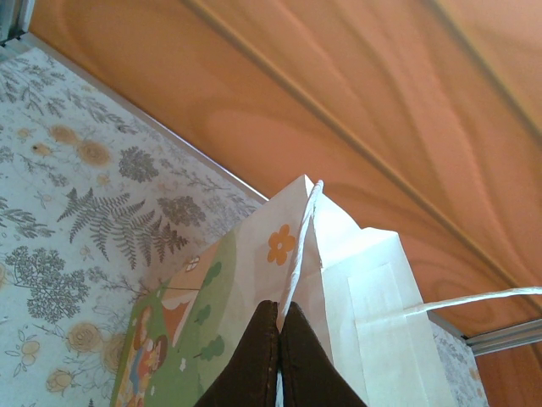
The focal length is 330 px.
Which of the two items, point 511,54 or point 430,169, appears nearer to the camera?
point 511,54

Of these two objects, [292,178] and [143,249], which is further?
[292,178]

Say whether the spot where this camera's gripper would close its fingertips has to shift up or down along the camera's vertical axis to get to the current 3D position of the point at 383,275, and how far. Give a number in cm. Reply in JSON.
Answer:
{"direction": "down", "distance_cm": 2.0}

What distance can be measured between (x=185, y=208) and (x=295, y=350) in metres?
0.437

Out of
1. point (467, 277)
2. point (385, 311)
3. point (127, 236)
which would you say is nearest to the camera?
point (385, 311)

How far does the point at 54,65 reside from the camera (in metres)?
0.458

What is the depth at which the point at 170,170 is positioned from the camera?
50.1 cm

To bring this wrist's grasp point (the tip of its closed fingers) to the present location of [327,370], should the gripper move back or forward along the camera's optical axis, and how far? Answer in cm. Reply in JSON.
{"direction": "back", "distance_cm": 3.7}

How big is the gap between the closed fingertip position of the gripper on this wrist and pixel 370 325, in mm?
164

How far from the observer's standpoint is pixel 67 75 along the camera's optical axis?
46.3cm

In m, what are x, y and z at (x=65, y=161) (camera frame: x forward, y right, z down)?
(0.398, -0.250, -0.050)

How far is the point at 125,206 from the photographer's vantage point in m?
0.420

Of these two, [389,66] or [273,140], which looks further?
[273,140]

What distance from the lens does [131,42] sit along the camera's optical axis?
0.483m

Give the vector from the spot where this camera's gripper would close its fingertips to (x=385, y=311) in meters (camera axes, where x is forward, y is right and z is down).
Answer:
(0.141, 0.080, 0.045)

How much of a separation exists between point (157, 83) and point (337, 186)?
357 mm

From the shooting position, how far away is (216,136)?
575 millimetres

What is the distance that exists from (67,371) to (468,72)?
1.928 feet

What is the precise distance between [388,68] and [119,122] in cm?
39.5

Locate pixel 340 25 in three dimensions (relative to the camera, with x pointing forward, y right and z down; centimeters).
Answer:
(43.5, 9.1, -23.5)

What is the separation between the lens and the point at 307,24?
439mm

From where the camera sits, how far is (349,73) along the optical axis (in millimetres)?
476

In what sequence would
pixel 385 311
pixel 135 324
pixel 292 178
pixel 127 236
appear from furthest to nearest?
pixel 292 178 → pixel 127 236 → pixel 135 324 → pixel 385 311

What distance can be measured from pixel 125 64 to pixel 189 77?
0.329 ft

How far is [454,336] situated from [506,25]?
729 mm

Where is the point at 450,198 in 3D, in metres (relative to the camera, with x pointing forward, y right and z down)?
(0.602, 0.328, -0.007)

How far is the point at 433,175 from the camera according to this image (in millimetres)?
575
